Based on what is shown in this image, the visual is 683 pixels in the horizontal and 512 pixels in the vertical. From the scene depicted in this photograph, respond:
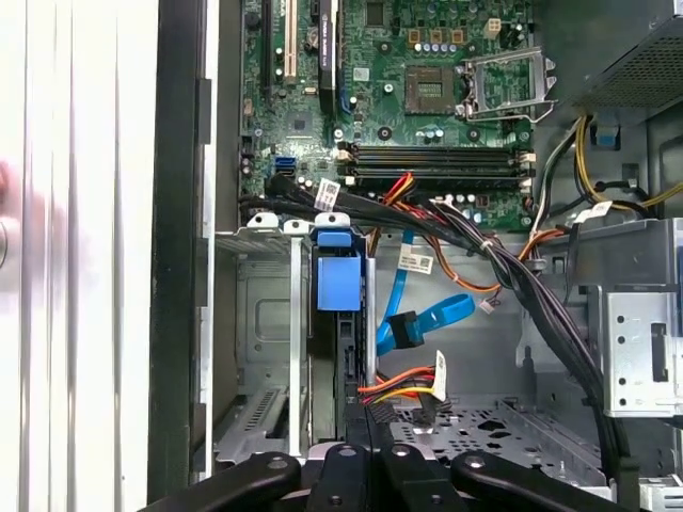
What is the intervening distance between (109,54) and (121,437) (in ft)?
1.109

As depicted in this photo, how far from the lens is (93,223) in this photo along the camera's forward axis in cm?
37.0

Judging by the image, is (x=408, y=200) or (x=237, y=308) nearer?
(x=408, y=200)

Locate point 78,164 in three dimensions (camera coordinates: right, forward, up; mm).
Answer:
(-230, 371, 85)

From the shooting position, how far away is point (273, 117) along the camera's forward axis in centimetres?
35.7

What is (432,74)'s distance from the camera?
1.182ft

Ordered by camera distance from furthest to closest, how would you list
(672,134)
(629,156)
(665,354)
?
(629,156) → (672,134) → (665,354)

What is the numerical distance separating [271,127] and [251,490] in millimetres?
310

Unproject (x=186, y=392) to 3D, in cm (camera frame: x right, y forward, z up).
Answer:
(-6.9, 19.0, -5.9)

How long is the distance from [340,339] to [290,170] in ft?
0.600

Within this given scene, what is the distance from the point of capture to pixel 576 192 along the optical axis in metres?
0.367

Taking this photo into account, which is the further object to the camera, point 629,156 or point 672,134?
point 629,156

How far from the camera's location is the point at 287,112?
0.358m

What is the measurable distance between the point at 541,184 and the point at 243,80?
0.267 metres

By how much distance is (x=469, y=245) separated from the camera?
301mm

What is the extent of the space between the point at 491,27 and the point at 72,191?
1.275ft

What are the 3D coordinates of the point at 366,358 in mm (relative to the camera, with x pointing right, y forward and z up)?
(14, 218, -51)

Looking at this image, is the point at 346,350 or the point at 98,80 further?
the point at 98,80

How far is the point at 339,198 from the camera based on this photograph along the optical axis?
0.281 metres

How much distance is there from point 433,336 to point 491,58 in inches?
9.48

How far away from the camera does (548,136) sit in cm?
37.0

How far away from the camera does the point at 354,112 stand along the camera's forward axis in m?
0.359

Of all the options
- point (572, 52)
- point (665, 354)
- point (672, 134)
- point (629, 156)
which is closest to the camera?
point (665, 354)
